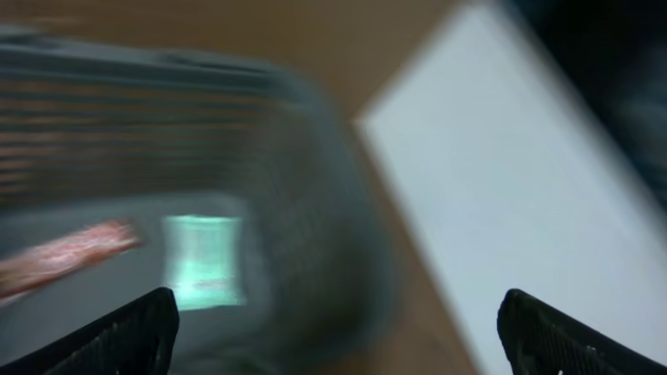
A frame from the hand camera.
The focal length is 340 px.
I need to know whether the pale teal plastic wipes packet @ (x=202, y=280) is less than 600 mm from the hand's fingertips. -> Yes.
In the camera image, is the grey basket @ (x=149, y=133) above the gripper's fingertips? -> Yes.
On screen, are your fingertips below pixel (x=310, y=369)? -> No.
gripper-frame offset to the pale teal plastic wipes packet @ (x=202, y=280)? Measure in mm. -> Left: 180 mm / down: 243 mm / forward: 284 mm.
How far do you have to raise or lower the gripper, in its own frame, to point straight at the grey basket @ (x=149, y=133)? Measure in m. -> Down: 0.039 m.
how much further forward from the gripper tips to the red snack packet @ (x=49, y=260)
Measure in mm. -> 234 mm.
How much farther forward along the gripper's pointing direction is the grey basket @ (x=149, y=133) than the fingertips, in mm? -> 291 mm.
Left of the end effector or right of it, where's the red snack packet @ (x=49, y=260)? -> Left.
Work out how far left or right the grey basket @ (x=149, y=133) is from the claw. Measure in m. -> Left: 0.207 m.
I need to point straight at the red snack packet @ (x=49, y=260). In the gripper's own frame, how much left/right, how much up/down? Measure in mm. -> Left: 326 mm / down: 171 mm.
